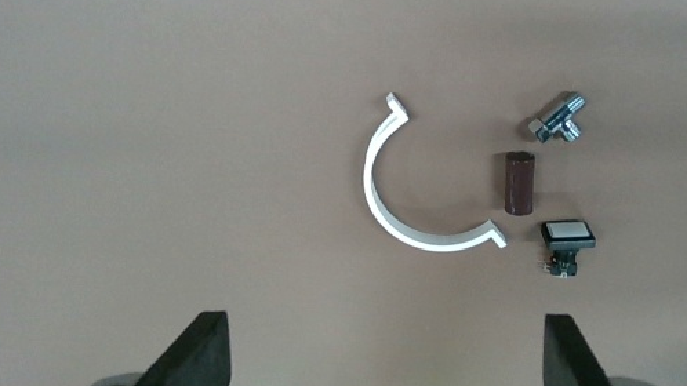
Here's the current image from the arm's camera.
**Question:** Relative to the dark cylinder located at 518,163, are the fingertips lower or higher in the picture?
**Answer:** Lower.

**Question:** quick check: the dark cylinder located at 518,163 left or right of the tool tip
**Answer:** Right.

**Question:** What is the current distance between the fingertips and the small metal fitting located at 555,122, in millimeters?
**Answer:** Around 398 mm.

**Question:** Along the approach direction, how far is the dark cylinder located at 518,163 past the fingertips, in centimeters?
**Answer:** Around 37.2 cm.

